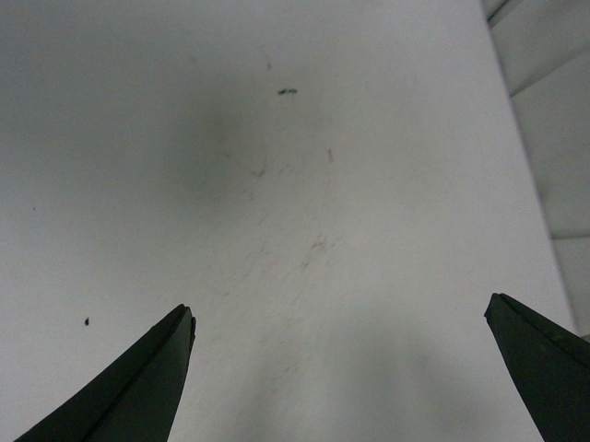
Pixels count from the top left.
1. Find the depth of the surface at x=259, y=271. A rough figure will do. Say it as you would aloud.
Twenty-three centimetres.
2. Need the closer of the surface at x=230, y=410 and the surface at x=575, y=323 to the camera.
The surface at x=230, y=410.
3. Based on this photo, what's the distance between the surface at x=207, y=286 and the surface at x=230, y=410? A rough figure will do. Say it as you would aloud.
Seven centimetres.
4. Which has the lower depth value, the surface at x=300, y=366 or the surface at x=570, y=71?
The surface at x=300, y=366.
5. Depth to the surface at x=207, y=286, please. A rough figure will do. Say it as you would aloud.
Twenty-two centimetres.
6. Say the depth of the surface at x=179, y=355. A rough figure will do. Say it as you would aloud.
Nine centimetres.
